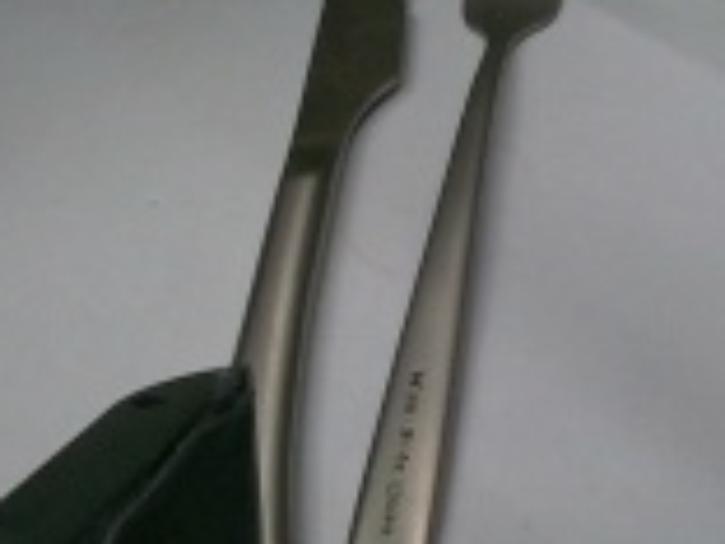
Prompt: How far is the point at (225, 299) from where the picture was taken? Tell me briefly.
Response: The point at (225, 299) has a depth from the camera of 20 cm.

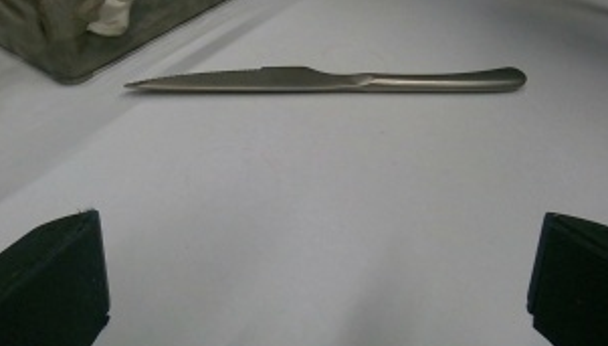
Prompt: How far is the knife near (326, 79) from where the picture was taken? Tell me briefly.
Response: The knife near (326, 79) has a depth from the camera of 24 cm.

